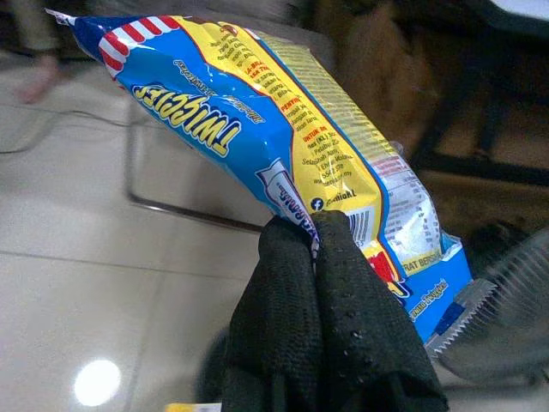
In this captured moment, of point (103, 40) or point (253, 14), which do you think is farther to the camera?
point (253, 14)

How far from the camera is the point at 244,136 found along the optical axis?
0.311 feet

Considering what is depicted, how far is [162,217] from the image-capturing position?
3.041 feet

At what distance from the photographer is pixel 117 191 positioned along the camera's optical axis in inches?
37.35

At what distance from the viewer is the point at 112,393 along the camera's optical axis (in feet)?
2.23

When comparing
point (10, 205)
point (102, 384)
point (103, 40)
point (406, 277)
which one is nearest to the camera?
point (103, 40)

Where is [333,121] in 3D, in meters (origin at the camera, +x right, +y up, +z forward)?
(0.020, 0.031, 0.124)

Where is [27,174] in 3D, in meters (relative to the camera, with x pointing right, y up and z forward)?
(-0.675, 0.088, 0.932)

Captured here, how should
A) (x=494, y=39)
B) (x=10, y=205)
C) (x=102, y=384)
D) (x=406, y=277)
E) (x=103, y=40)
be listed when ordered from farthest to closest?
(x=10, y=205), (x=102, y=384), (x=494, y=39), (x=406, y=277), (x=103, y=40)

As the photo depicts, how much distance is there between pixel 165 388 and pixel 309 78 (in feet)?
2.44

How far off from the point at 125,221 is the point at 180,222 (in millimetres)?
139

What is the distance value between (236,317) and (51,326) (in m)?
0.84

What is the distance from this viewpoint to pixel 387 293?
6.6cm

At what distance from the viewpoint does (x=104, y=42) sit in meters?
0.10

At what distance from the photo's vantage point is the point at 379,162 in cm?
12.8

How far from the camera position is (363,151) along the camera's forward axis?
12.6cm

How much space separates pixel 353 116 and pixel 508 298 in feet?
1.89

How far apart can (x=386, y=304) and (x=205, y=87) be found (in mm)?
77

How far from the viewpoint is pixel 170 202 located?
958mm

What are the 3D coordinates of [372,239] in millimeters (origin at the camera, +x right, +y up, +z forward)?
(32, -11, 118)

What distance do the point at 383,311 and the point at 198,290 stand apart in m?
0.82

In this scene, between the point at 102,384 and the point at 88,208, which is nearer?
the point at 102,384

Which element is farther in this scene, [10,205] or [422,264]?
[10,205]
